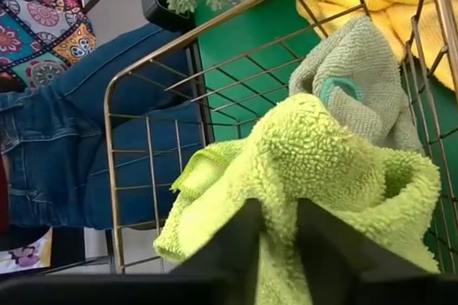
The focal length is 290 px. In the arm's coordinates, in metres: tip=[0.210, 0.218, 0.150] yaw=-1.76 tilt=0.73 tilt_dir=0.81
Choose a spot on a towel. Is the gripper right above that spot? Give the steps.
Towel: at (301, 158)
Going straight down, the gripper lands at: (380, 187)
Error right in the picture ≈ 0.012 m (measured parallel to the ground, though from here the point appears left of the landing spot)
Error up in the picture ≈ 0.020 m
Picture right, in the arm's axes = (cos(yaw), sin(yaw)) = (cos(-1.76), sin(-1.76)) = (-0.188, -0.982)
Picture up, in the arm's axes = (-sin(yaw), cos(yaw)) = (0.982, -0.188)
Move = error right × picture right + error up × picture up = 0.012 × (-0.188, -0.982) + 0.020 × (0.982, -0.188) = (0.017, -0.016) m
Goal = tip + move = (0.210, 0.218) + (0.017, -0.016) = (0.227, 0.202) m
Length of the move = √(0.017² + (-0.016)²) = 0.023 m
Lined up (within 0.02 m)? 0.023 ≥ 0.02, so no
